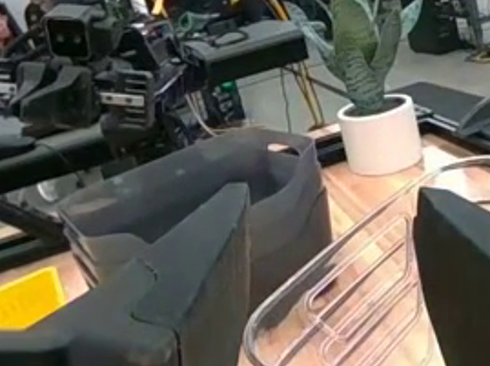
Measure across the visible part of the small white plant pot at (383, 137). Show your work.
Real span ≈ 8.9 cm
Edges: (345, 144), (418, 128)
Span in pixels = √((418 - 345)² + (144 - 128)²) = 75 px
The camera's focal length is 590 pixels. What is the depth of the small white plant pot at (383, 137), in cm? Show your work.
Depth = focal length × real span / span in pixels = 590 × 8.9 / 75 = 70.0 cm
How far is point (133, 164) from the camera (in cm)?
75.2
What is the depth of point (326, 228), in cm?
48.8
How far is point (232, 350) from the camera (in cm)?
8.7
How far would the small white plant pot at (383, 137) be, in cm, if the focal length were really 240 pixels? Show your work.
Depth = focal length × real span / span in pixels = 240 × 8.9 / 75 = 28.5 cm
